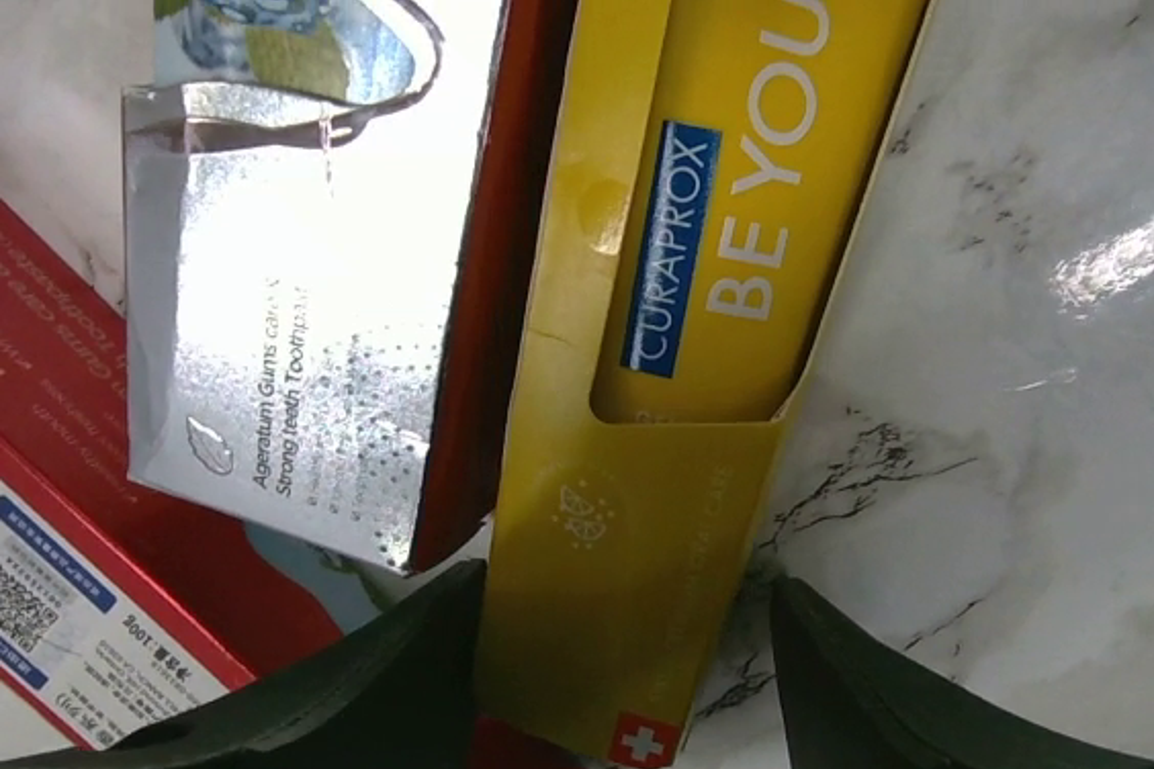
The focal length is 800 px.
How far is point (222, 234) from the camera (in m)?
0.100
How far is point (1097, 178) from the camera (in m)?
0.115
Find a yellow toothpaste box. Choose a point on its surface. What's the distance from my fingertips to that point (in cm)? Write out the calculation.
Where the fingertips would meet: at (625, 599), depth: about 14.9 cm
Yellow toothpaste box: at (725, 119), depth: about 9.5 cm
Ahead = object depth - fingertip depth = 9.5 - 14.9 = -5.4 cm
Right of the fingertips: about 1.4 cm
Down from the fingertips: about -6.4 cm
Straight-line distance = sqrt(ahead^2 + right^2 + down^2) = sqrt((-5.4)^2 + 1.4^2 + (-6.4)^2) = 8.5 cm
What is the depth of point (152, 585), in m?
0.125
